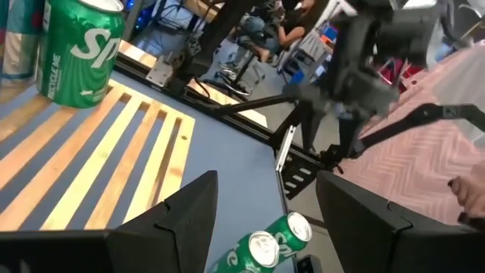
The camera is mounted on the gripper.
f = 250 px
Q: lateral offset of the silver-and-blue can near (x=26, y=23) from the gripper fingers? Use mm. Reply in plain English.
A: Seen from the wrist camera, the silver-and-blue can near (x=26, y=23) is offset from the fingertips by 204 millimetres left.
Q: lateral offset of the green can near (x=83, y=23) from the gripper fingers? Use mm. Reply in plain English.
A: Seen from the wrist camera, the green can near (x=83, y=23) is offset from the fingertips by 154 millimetres left.
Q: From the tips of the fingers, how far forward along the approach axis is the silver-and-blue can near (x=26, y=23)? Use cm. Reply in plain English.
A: Counting only the direction the gripper points, the silver-and-blue can near (x=26, y=23) is ahead of the jaw tips by 13.9 centimetres.
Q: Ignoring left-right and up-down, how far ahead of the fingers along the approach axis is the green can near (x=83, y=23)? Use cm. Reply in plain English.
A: Looking down the gripper's axis, the fingertips are behind the green can near (x=83, y=23) by 14.0 centimetres.
